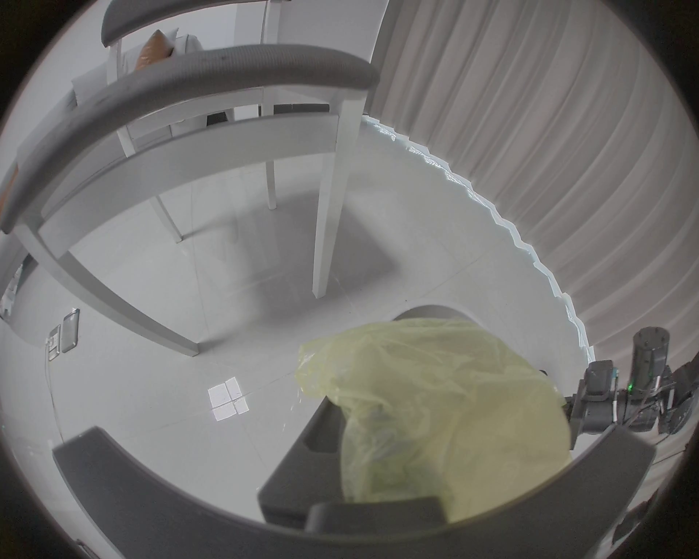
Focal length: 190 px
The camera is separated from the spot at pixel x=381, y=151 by 1.060 metres.
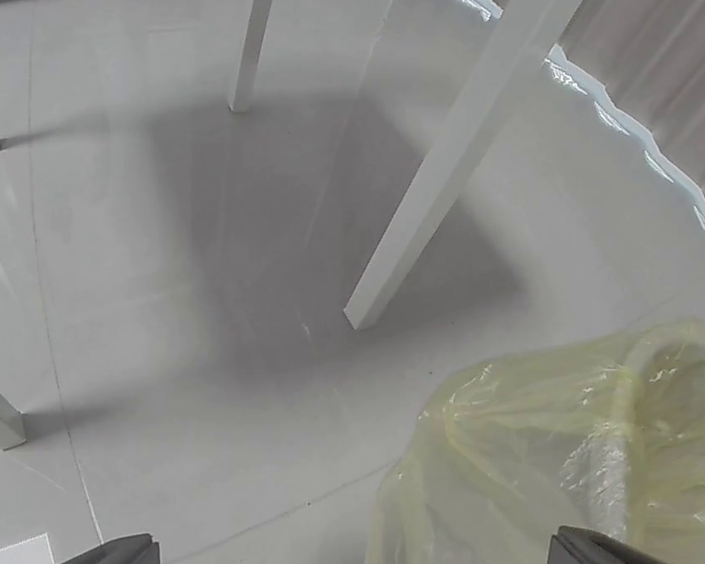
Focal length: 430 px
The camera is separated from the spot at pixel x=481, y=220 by 0.612 metres.
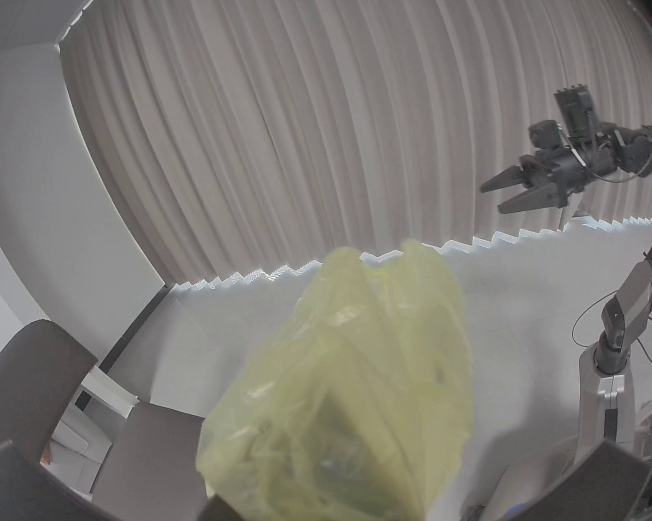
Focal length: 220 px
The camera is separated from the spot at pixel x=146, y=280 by 1.593 metres.
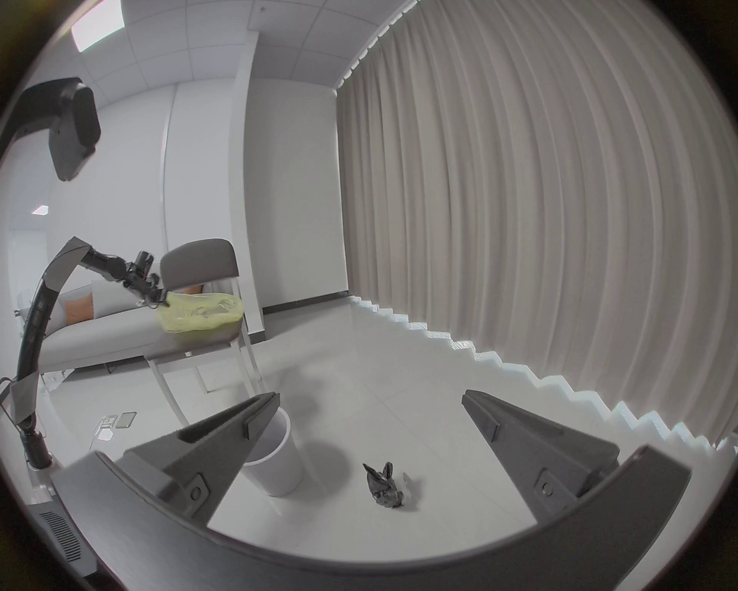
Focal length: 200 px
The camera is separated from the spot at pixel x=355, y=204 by 2.064 metres.
